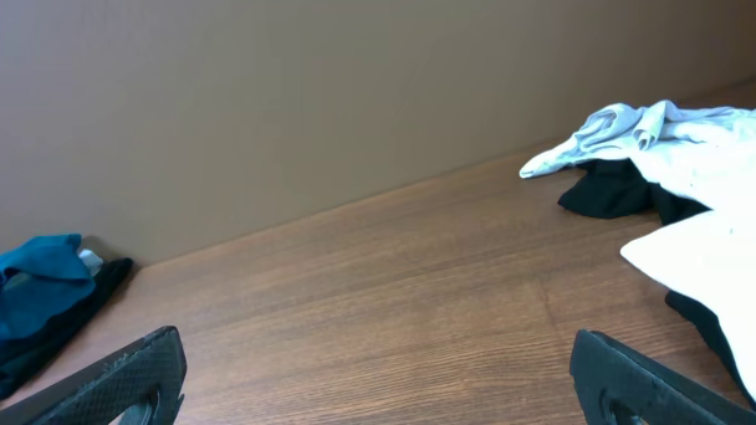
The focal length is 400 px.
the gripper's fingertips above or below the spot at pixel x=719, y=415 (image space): above
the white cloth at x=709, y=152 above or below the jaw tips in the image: above
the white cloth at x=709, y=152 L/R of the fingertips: right
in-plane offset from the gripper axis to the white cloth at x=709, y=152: 30.0 centimetres to the right, then 4.3 centimetres down
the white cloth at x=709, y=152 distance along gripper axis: 28.9 centimetres
